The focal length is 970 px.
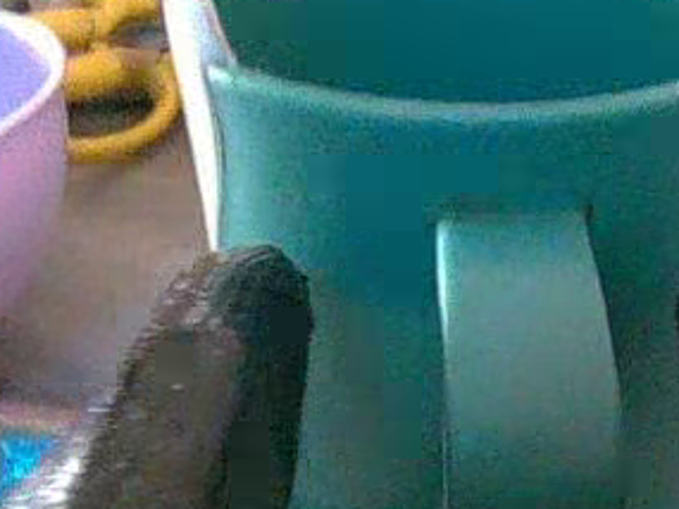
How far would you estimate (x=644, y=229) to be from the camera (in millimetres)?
109

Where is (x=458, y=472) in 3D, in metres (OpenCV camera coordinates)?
(0.010, 0.019, 0.083)

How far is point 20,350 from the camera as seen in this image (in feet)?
0.70

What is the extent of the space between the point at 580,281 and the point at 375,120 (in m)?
0.03

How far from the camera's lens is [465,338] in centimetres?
8.8

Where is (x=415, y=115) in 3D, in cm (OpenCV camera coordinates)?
(0.8, -1.5, 10.3)

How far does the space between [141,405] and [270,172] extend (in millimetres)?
51

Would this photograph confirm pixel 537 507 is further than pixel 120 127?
No

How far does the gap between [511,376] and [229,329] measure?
0.02 metres

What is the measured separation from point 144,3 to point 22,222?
0.18 metres

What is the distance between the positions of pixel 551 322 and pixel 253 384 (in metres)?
0.03

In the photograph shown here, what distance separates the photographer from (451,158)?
0.10 m

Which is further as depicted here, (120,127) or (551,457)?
(120,127)

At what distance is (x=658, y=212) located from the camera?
0.358 feet

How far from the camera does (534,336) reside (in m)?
0.09

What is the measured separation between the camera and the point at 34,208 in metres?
0.20

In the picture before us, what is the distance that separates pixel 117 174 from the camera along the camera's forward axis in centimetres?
29.5

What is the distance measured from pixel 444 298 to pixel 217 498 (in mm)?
36

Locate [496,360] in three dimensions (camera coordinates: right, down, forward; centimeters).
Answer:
(1.4, 0.9, 8.6)

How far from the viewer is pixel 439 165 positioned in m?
0.10
